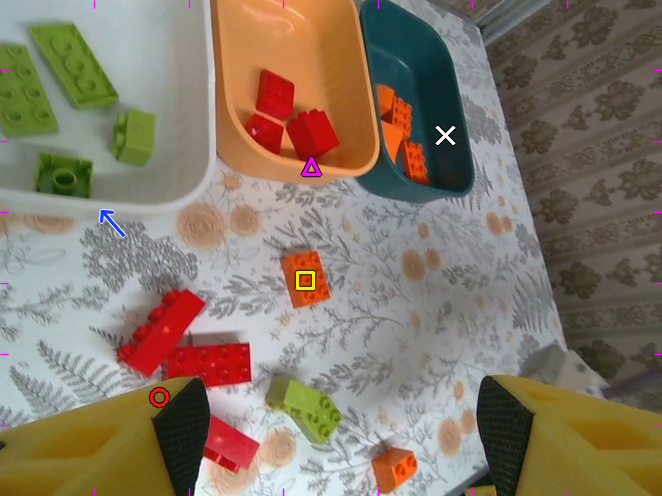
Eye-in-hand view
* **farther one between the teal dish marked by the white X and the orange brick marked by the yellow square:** The teal dish.
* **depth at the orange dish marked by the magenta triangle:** 13.6 inches.
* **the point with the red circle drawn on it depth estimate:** 3.1 inches.
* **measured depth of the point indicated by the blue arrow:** 9.6 inches.
